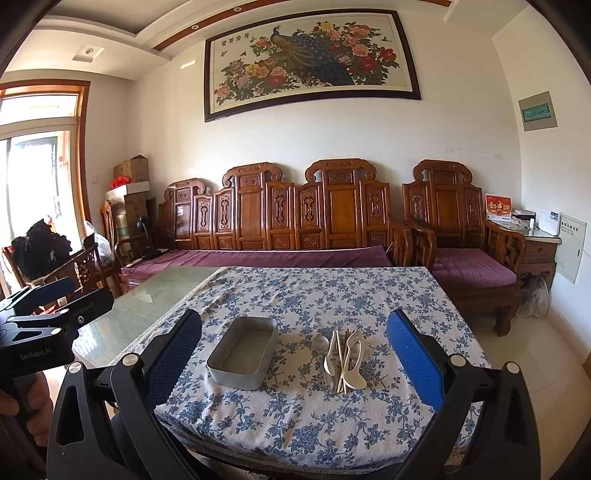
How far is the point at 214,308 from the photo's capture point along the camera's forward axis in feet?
2.448

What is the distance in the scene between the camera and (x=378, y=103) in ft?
4.481

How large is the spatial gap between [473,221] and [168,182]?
2.729 metres

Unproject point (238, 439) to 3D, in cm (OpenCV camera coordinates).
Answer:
(-9.9, 33.8, 28.9)

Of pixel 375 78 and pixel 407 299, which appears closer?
pixel 407 299

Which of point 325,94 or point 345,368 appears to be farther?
point 325,94

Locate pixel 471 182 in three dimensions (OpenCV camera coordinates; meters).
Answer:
(1.363, -0.516, 1.300)

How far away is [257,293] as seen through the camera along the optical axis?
83.4 cm

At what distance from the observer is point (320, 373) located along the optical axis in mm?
447

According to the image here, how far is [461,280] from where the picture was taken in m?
0.917

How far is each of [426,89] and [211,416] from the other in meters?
2.158

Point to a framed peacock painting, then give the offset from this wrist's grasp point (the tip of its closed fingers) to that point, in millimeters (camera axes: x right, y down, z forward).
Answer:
(310, 62), offset (128, -1516, 1221)

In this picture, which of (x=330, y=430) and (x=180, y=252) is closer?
(x=330, y=430)

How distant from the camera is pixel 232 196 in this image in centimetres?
179.0

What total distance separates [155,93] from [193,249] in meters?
1.820

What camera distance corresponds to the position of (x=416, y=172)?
142.1 cm

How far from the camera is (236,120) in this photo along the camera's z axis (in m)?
1.652

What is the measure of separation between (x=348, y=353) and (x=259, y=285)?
50.4 centimetres

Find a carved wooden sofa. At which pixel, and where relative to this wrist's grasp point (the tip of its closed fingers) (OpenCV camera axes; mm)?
(295, 221), offset (11, -243, 1546)
